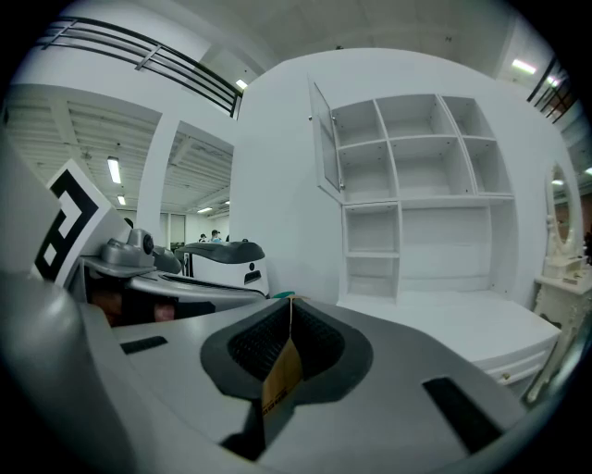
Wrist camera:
Where along the depth axis is the surface at (310, 173), counting from the camera (millimetres)? 1037 mm
Checking: how far is the door at (326, 140) from the surface at (242, 172) (millimetres)? 1225 mm
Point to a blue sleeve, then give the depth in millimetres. I'd need a view that shows the blue sleeve, and this one doesn't.
